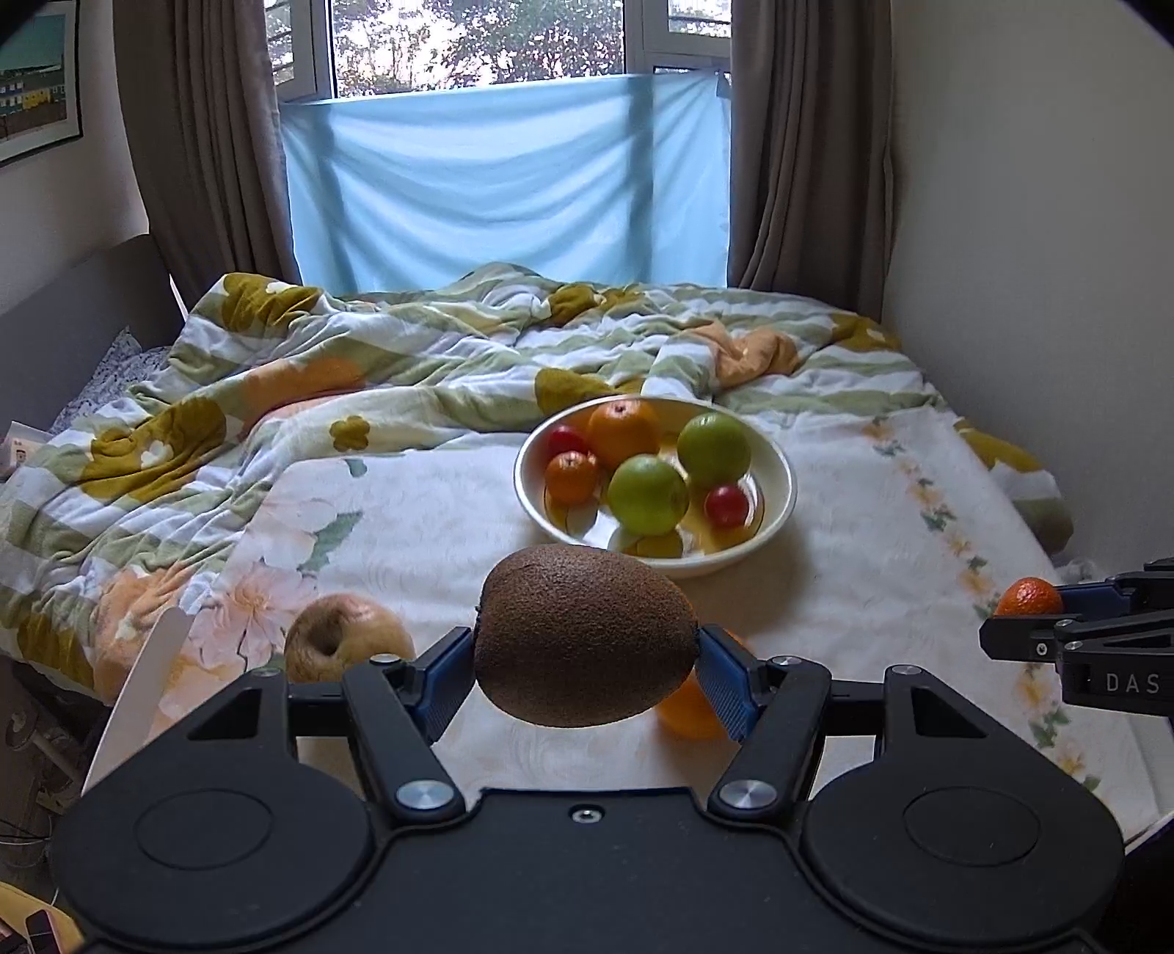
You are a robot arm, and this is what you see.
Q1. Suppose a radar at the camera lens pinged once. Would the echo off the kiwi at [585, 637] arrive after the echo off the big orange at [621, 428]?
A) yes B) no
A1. B

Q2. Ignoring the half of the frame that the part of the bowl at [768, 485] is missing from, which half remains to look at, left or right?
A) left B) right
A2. B

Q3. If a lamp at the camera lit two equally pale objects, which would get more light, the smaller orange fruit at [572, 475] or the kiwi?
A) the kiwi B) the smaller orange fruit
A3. A

